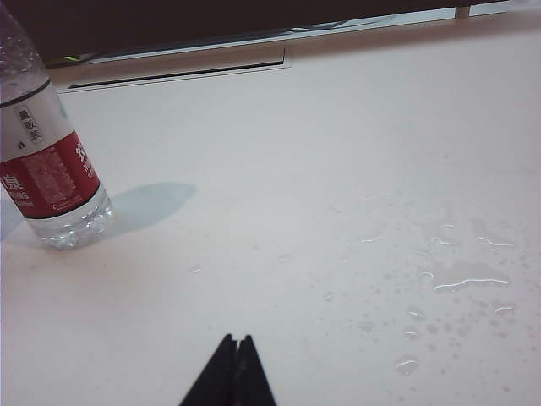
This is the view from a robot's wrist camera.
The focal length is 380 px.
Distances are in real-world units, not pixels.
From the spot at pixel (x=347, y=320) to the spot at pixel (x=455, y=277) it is 0.078 m.
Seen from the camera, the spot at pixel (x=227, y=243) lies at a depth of 0.301 m.
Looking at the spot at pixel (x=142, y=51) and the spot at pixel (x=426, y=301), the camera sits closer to the spot at pixel (x=426, y=301).
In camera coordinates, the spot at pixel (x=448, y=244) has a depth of 0.272 m.
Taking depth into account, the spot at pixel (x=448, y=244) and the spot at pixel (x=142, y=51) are 0.724 m apart.
